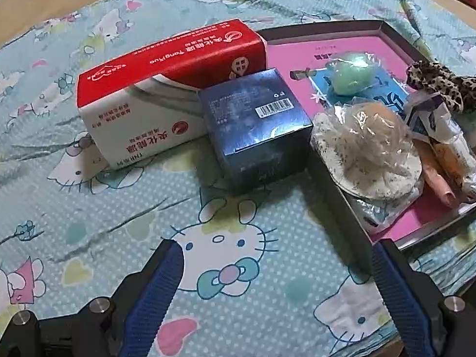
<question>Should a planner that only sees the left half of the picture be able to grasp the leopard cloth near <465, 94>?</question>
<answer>no</answer>
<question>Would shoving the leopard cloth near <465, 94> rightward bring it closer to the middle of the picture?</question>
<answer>no</answer>
